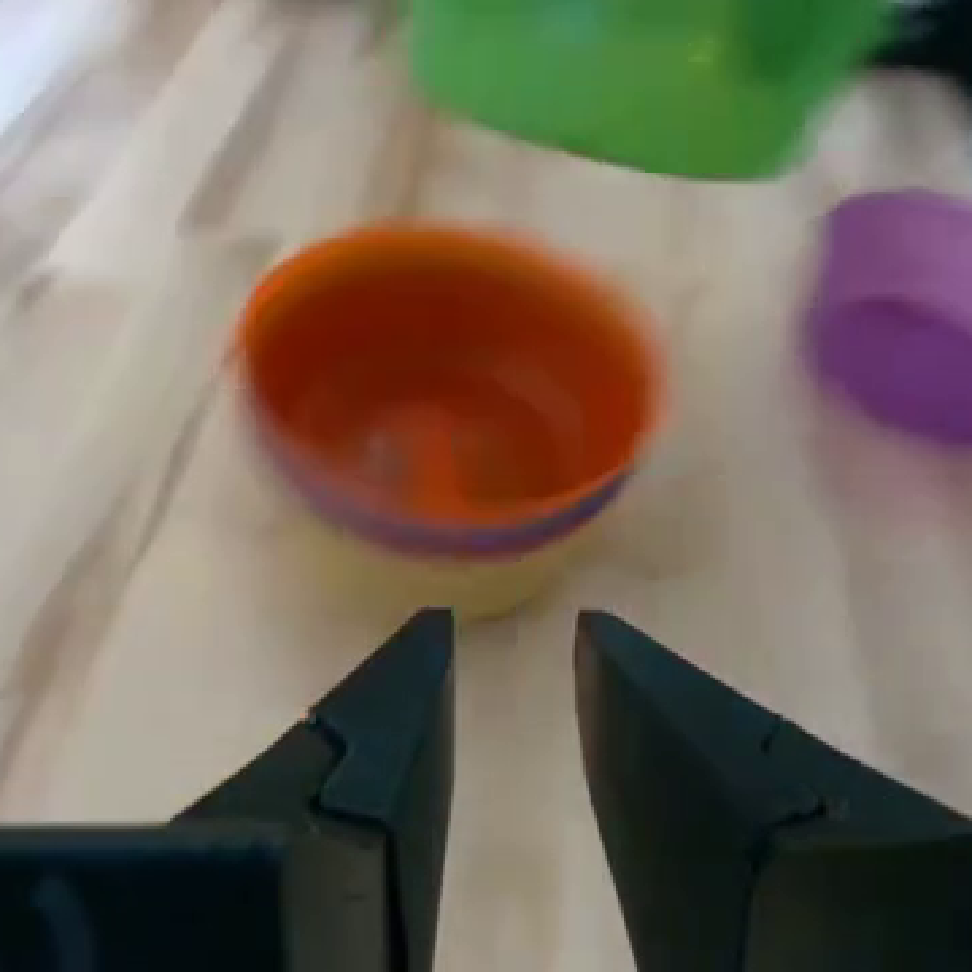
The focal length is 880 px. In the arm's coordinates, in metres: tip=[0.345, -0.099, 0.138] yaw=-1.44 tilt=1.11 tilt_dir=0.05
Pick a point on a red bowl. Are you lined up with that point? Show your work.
Red bowl: pixel (444, 403)
Spot straight below the gripper: below the image
Gap right in the image ≈ 0.010 m
Gap up in the image ≈ 0.181 m
Image right, in the arm's axes = (cos(yaw), sin(yaw)) = (cos(-1.44), sin(-1.44)) = (0.130, -0.991)
Image up, in the arm's axes = (-sin(yaw), cos(yaw)) = (0.991, 0.130)
Move = gap right * image right + gap up * image up = 0.010 * (0.130, -0.991) + 0.181 * (0.991, 0.130) = (0.181, 0.014) m
New position = tip + move = (0.345, -0.099) + (0.181, 0.014) = (0.526, -0.085) m
Distance to move = sqrt(0.181^2 + 0.014^2) = 0.182 m
Lined up (within 0.02 m)? 0.182 >= 0.02, so no
